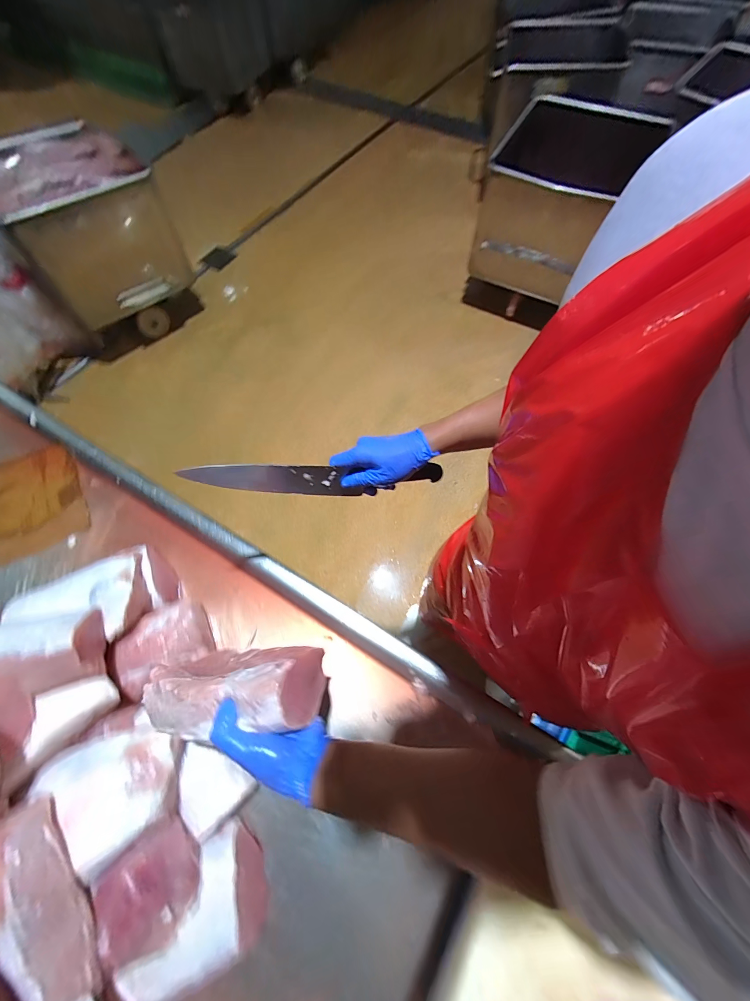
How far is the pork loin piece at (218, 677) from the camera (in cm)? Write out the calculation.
Edges: (144, 708), (327, 678)
Actual size parallel to the image plane ≈ 20.8 cm
Apparent size = sqrt((327 - 144)^2 + (708 - 678)^2) = 185 px
Focal length ≈ 340 px
Distance from the camera = focal length * actual size / apparent size = 340 * 20.8 / 185 = 38.2 cm
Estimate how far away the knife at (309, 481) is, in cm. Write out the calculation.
Edges: (176, 475), (442, 472)
Actual size parallel to the image plane ≈ 37.9 cm
Apparent size = sqrt((442 - 176)^2 + (475 - 472)^2) = 266 px
Distance from the camera = focal length * actual size / apparent size = 340 * 37.9 / 266 = 48.4 cm
